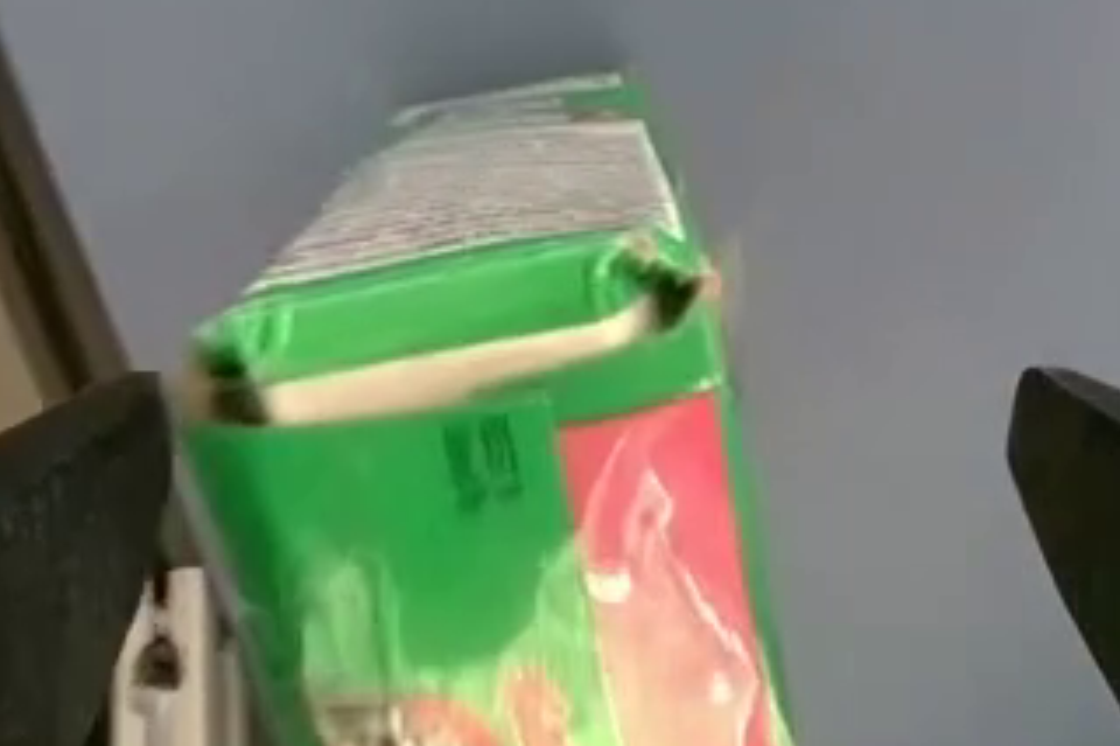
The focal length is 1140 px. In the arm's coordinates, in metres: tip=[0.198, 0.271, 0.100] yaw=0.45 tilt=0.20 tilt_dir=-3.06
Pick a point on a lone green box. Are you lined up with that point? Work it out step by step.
Lone green box: at (484, 544)
Spot straight below the gripper: (616, 432)
Error right in the picture ~ -0.007 m
Error up in the picture ~ 0.004 m
Picture right, in the arm's axes = (cos(yaw), sin(yaw)) = (cos(0.45), sin(0.45)) = (0.900, 0.435)
Picture up, in the arm's axes = (-sin(yaw), cos(yaw)) = (-0.435, 0.900)
Move = error right * picture right + error up * picture up = -0.007 * (0.900, 0.435) + 0.004 * (-0.435, 0.900) = (-0.008, 0.001) m
Target = tip + move = (0.198, 0.271) + (-0.008, 0.001) = (0.190, 0.272) m
Distance to move = sqrt((-0.008)**2 + 0.001**2) = 0.008 m
Lined up (within 0.02 m)? 0.008 < 0.02, so yes
